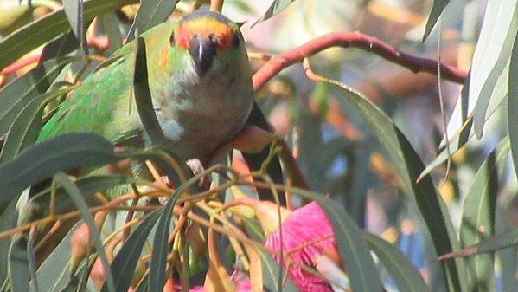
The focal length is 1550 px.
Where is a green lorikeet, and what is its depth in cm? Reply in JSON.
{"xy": [175, 91], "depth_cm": 76.6}
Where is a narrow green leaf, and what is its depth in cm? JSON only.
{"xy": [426, 211], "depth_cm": 68.3}
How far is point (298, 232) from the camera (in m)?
0.611
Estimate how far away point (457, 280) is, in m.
0.678
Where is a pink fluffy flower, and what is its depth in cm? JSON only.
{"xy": [305, 253], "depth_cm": 62.1}
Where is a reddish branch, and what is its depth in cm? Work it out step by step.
Location: (359, 44)
Endpoints: (262, 65), (466, 74)
Size in pixels = sqrt((466 - 262)^2 + (74 - 65)^2) = 204 px
Real size ≈ 9.2 cm
Distance from the camera = focal length * real size / size in pixels = 1550 * 9.2 / 204 = 69.9 cm
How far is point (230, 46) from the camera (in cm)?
75.2
